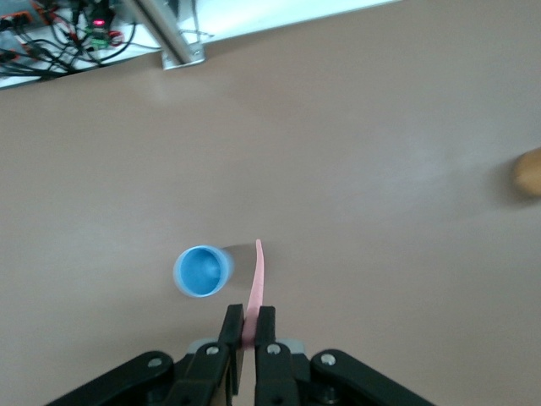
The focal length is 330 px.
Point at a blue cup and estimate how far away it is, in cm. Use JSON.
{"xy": [204, 268], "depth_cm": 57.9}
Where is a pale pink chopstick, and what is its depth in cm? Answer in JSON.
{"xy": [256, 295], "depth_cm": 19.1}
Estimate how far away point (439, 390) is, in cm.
55.5
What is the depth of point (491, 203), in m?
0.567
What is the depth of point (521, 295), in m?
0.552
